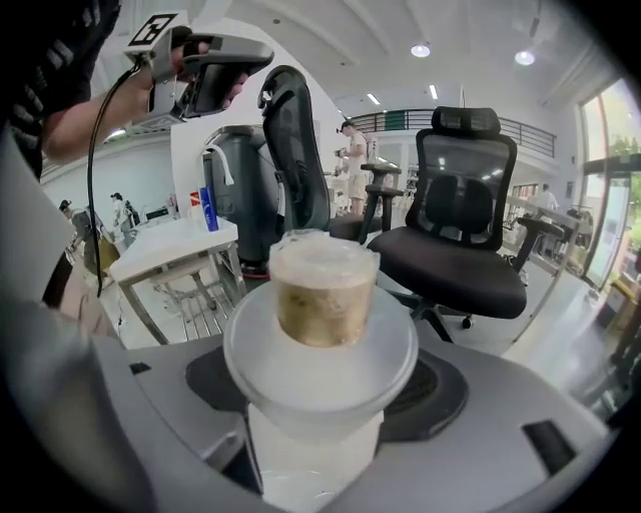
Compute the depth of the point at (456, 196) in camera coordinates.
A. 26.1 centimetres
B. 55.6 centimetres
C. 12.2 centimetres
B.
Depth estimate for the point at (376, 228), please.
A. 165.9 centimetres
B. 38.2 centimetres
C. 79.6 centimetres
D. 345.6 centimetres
C.
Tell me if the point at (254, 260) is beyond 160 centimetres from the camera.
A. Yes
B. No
B.
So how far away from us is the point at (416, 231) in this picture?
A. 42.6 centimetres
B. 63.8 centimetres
B.
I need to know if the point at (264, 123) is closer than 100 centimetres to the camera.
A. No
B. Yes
B.
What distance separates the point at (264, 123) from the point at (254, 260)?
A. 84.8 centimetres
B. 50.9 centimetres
A.
